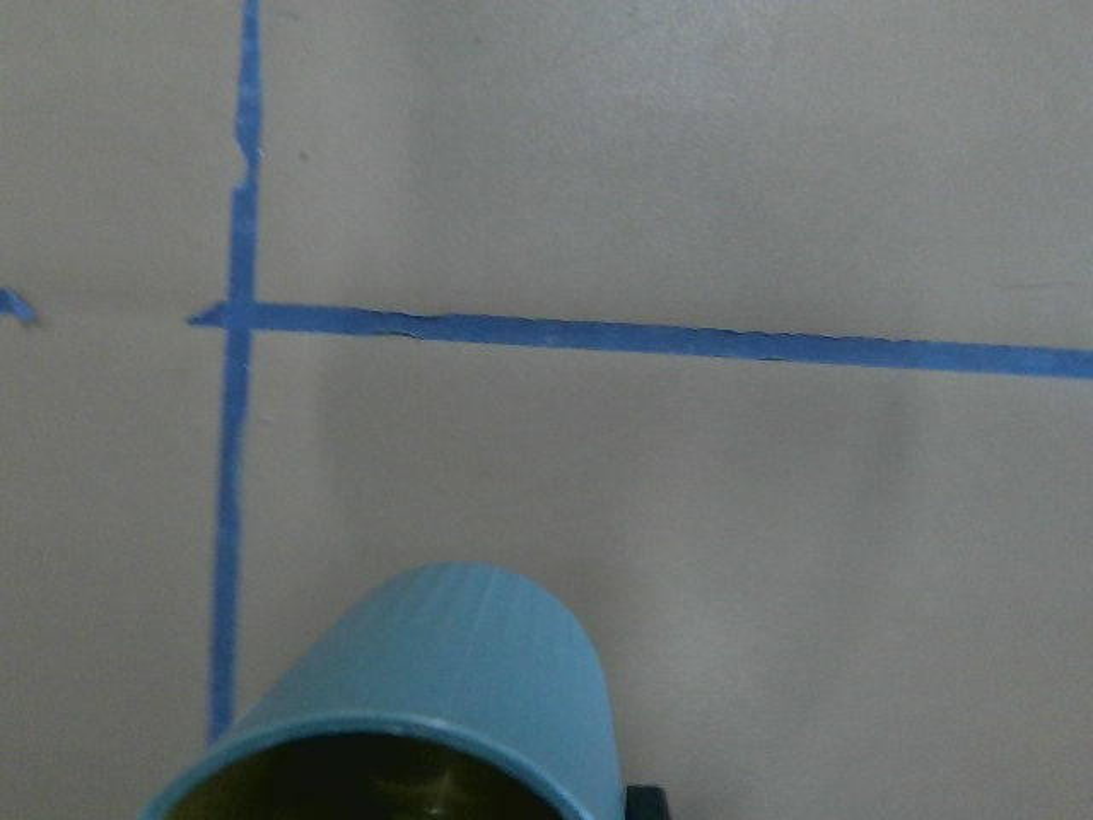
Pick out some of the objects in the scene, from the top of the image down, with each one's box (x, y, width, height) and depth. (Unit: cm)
- blue tape: [208, 0, 55, 741]; 28.1 cm
- blue tape: [0, 289, 38, 36]; 28.8 cm
- blue tape: [190, 302, 903, 77]; 28.3 cm

